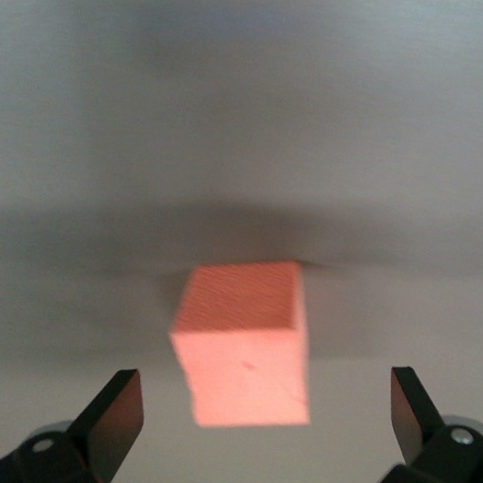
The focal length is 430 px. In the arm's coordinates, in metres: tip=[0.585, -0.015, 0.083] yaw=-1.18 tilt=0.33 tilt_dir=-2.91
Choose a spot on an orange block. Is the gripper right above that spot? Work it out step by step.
Orange block: at (240, 324)
Spot straight below the gripper: (280, 274)
Gap right in the image ≈ -0.017 m
Gap up in the image ≈ -0.008 m
Image right, in the arm's axes = (cos(yaw), sin(yaw)) = (cos(-1.18), sin(-1.18)) = (0.381, -0.925)
Image up, in the arm's axes = (-sin(yaw), cos(yaw)) = (0.925, 0.381)
Move = gap right · image right + gap up · image up = -0.017 · (0.381, -0.925) + (-0.008) · (0.925, 0.381) = (-0.014, 0.013) m
Goal = tip + move = (0.585, -0.015) + (-0.014, 0.013) = (0.571, -0.002) m
Distance to move = √((-0.014)² + 0.013²) = 0.019 m
Lined up (within 0.02 m)? 0.019 < 0.02, so yes
